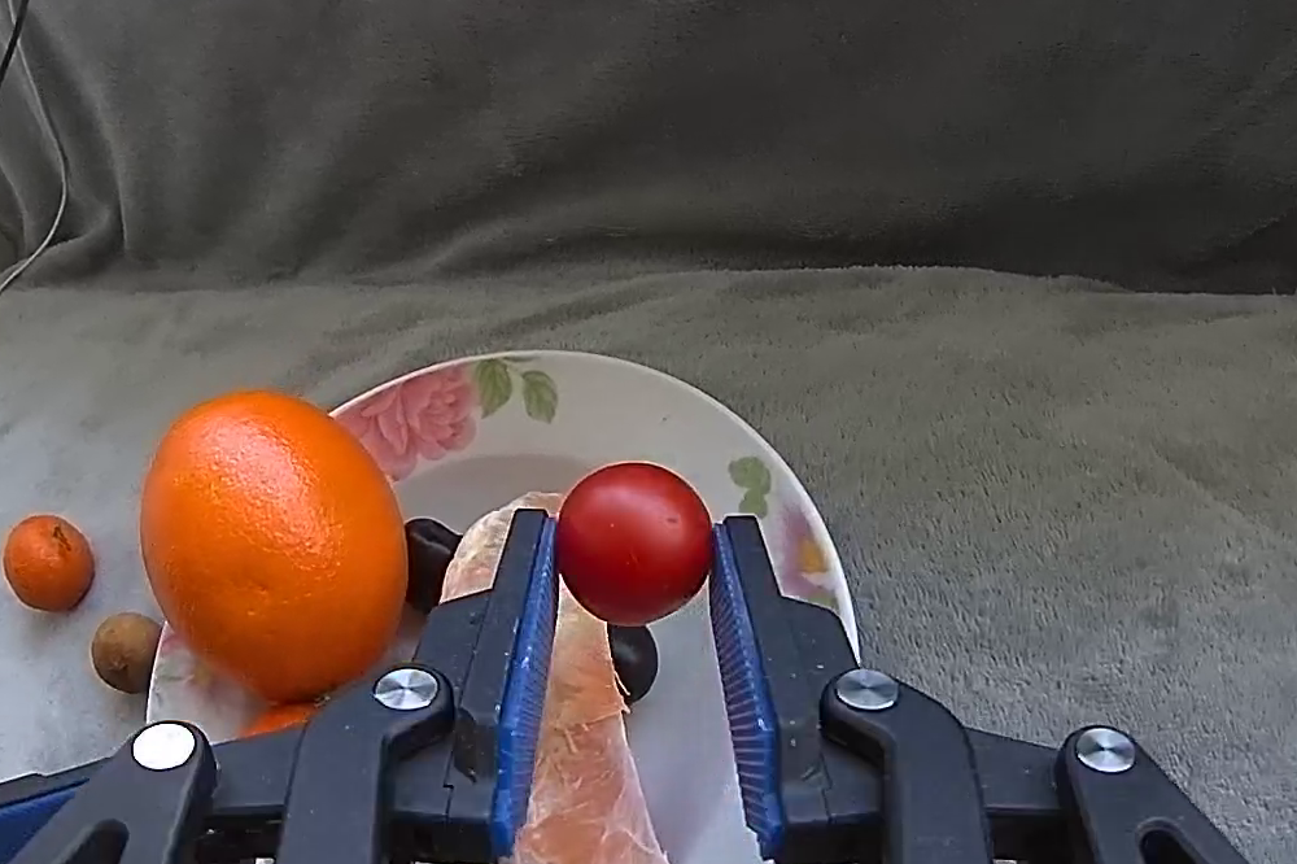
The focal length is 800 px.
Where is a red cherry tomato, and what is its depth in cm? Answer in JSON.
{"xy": [636, 544], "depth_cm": 11.3}
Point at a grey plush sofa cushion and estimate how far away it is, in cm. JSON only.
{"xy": [1138, 452], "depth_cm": 17.7}
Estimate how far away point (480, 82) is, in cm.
25.4
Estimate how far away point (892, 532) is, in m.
0.186
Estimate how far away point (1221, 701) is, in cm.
13.1
